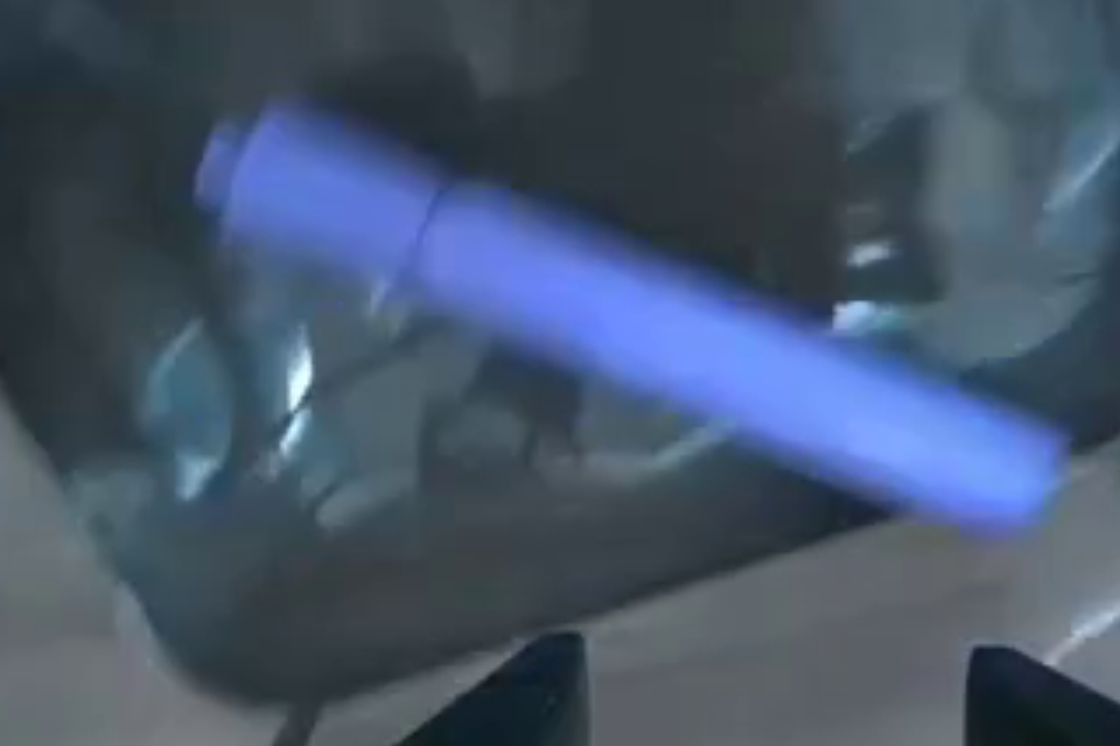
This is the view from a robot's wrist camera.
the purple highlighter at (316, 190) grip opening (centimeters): 2.0
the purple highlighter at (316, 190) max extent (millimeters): 134
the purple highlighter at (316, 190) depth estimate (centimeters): 16.1
